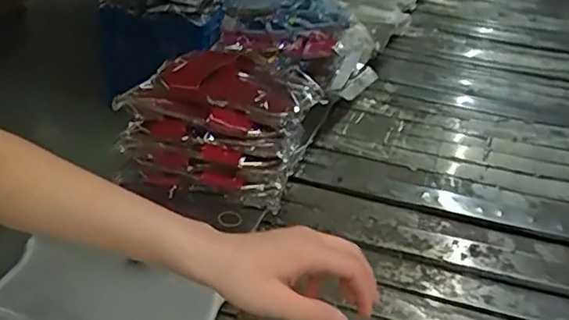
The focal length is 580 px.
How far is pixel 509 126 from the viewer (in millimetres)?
1296

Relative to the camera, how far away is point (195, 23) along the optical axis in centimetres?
278.0

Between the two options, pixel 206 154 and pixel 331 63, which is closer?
pixel 206 154

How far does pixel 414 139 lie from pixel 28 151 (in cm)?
84.9

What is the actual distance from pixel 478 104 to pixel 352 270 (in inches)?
44.53

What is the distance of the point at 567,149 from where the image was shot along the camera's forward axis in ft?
3.88

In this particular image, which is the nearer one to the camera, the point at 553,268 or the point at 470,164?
the point at 553,268

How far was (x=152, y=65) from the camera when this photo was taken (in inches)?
109.03

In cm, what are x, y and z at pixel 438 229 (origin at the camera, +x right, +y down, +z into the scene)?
(24.1, 10.8, 90.1)

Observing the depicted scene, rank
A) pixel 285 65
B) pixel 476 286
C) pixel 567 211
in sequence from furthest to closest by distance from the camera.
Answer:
pixel 285 65 → pixel 567 211 → pixel 476 286

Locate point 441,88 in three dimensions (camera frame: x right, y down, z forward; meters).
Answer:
(0.435, -0.198, 1.595)

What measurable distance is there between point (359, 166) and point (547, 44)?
42.33 inches

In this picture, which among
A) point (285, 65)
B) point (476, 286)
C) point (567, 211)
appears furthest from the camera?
point (285, 65)

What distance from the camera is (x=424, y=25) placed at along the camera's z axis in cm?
226.6

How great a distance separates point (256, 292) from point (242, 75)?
0.59 m

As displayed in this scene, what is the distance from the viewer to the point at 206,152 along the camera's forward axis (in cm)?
84.2

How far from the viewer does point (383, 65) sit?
1586mm

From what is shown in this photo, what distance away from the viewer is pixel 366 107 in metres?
1.28

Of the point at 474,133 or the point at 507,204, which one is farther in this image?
the point at 474,133

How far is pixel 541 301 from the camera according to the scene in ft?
2.52

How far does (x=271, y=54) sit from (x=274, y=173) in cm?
40.3

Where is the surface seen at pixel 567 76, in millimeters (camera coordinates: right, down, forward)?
(750, -221, 1532)

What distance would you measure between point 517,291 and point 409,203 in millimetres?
222
